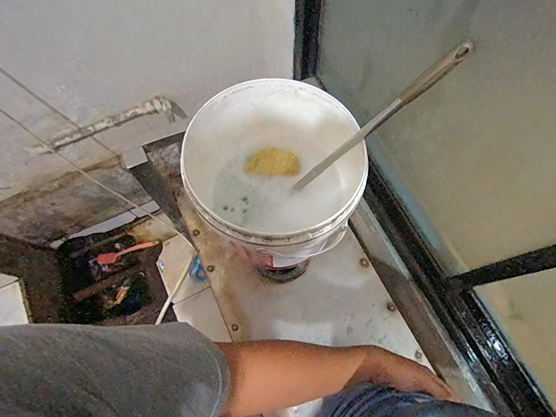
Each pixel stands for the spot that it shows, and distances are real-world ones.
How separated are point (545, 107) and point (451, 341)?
0.541 metres

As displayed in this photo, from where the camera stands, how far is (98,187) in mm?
1227

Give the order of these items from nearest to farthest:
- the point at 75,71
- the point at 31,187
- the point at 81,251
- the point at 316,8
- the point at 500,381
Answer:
the point at 500,381 → the point at 316,8 → the point at 75,71 → the point at 31,187 → the point at 81,251

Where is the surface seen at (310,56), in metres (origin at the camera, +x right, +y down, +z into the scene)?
(0.088, -0.402, 0.824)

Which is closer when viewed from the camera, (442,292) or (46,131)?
(442,292)

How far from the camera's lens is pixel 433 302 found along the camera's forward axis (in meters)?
0.709

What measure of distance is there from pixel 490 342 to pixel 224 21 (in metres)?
1.151

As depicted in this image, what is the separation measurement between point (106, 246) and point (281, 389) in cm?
139.3

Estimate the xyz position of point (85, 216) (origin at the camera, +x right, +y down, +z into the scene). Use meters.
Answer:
(-0.764, 0.030, 1.338)

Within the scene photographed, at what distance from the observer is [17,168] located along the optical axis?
1.031 m

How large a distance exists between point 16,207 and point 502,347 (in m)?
1.475

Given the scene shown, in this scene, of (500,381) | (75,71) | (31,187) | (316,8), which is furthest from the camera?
(31,187)

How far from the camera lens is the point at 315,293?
728mm

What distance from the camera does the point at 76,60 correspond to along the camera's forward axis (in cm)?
77.2

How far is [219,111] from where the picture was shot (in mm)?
601

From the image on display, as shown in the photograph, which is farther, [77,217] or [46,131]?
[77,217]

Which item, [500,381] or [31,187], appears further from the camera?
[31,187]

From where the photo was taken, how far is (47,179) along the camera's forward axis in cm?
111.0

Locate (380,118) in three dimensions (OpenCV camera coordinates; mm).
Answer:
(162, -141, 479)

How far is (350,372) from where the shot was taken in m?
0.447

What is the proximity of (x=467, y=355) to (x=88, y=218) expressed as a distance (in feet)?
4.620

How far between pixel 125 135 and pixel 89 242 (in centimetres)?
65.8

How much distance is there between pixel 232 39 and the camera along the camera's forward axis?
43.99 inches
